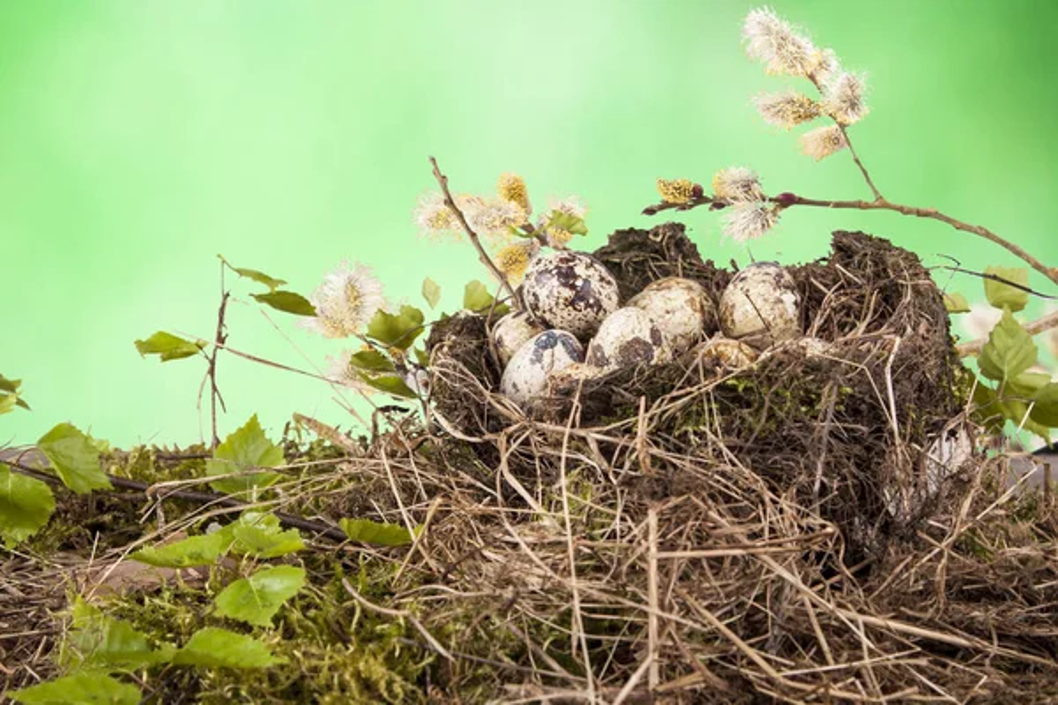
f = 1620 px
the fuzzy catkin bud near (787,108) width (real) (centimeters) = 1.4
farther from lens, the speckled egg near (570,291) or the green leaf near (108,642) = speckled egg
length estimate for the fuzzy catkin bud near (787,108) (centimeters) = 2.5
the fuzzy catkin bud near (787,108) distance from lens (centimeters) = 60.0
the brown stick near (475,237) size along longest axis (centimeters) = 6.1
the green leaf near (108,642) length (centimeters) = 2.8
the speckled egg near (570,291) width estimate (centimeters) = 2.6
